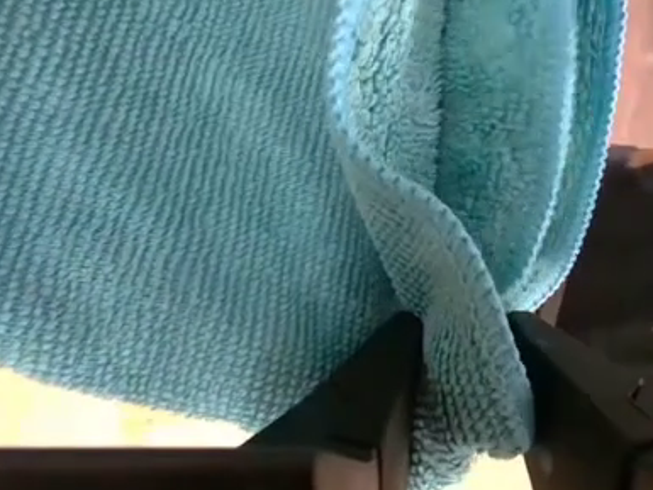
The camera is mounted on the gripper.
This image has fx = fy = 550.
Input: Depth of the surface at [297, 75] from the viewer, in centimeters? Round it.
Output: about 13 centimeters
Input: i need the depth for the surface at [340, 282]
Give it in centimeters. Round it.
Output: about 12 centimeters
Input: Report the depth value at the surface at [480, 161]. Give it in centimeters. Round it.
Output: about 12 centimeters
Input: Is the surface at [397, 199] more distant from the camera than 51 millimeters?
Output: yes
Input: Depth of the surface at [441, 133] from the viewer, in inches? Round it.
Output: about 5 inches
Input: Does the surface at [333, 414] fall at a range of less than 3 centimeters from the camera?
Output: no
